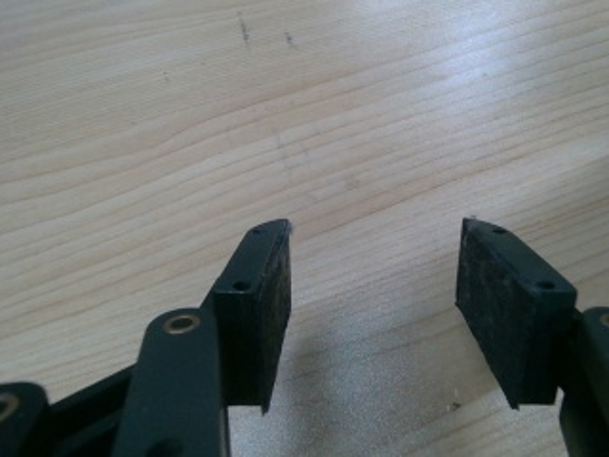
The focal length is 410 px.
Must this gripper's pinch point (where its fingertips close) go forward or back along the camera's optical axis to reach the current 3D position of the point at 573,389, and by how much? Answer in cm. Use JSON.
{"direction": "back", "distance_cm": 4.7}

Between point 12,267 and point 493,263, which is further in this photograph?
point 12,267

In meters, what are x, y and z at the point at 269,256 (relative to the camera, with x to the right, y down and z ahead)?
(-0.007, 0.006, 0.085)

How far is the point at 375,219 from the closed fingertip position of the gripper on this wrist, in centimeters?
3.3

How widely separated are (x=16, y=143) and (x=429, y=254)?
19.0 cm

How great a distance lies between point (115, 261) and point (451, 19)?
7.46 inches

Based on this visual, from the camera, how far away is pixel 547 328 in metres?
0.068

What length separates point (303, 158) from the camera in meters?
0.165

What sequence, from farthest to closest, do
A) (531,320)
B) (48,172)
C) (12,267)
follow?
(48,172) > (12,267) > (531,320)

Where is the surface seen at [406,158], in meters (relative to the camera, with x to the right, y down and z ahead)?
(0.039, -0.027, 0.156)

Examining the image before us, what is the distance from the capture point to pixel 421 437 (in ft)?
0.344

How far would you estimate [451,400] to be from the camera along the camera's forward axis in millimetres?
108

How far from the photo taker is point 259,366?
0.245 ft

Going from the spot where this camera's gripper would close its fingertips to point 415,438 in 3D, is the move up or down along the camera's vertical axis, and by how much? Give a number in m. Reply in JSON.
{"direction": "down", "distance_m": 0.047}

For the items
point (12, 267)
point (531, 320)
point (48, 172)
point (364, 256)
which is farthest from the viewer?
point (48, 172)

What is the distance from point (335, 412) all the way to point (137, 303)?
0.074m

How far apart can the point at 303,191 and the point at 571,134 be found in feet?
0.345

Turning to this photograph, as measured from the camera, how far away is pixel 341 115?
6.89 inches

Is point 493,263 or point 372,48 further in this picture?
point 372,48

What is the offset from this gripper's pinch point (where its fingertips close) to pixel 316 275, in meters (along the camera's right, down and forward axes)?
(-0.014, 0.008, 0.023)

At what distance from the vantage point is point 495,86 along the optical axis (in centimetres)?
17.1

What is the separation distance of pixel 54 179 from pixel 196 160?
6.2 cm

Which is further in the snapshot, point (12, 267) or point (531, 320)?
point (12, 267)

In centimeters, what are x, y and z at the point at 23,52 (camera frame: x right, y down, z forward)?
(-15.7, -9.9, 24.2)

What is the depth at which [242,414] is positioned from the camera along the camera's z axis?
116 mm

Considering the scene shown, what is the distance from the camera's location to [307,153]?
166 mm

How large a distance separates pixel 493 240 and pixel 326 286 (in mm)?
60
